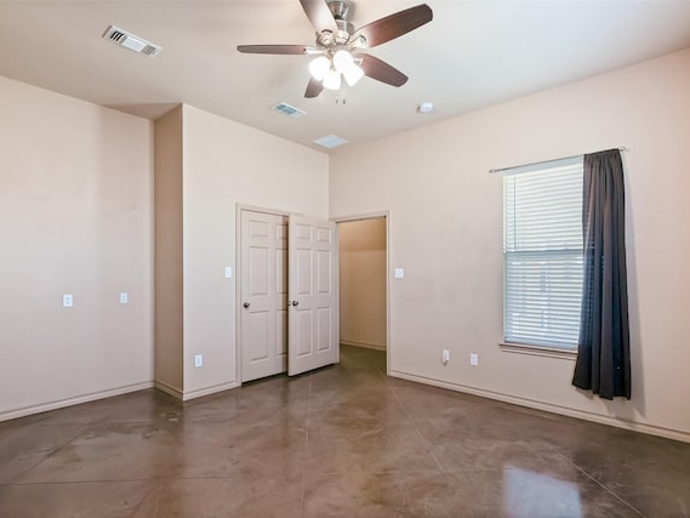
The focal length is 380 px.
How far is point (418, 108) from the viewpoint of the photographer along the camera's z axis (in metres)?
3.97

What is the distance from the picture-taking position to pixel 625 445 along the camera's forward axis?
2.82 m

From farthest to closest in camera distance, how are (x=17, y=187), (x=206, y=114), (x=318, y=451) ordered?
(x=206, y=114) → (x=17, y=187) → (x=318, y=451)

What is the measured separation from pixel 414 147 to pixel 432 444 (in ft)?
10.6

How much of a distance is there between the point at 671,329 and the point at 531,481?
1.71 m

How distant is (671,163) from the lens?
2.96m

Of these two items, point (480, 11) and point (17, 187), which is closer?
point (480, 11)

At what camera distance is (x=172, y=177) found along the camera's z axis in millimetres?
4048

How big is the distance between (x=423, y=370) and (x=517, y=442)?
5.15 ft

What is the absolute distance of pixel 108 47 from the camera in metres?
2.90

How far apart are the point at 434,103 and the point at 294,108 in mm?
1455

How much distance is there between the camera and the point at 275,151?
190 inches

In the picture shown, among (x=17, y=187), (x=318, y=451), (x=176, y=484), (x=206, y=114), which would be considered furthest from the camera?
(x=206, y=114)

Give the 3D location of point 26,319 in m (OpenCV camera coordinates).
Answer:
(-2.88, 0.55, 3.44)

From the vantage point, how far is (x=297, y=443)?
289cm

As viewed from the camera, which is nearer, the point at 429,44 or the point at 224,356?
the point at 429,44

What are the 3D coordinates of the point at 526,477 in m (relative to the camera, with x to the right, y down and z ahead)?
(1.16, 1.39, 2.41)

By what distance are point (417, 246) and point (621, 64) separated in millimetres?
2455

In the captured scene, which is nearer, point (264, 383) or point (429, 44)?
point (429, 44)

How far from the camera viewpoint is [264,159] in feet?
15.4

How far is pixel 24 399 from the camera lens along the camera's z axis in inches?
135

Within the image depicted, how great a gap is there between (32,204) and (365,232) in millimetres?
4437

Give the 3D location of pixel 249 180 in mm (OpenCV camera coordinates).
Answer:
(-1137, -937, 4505)
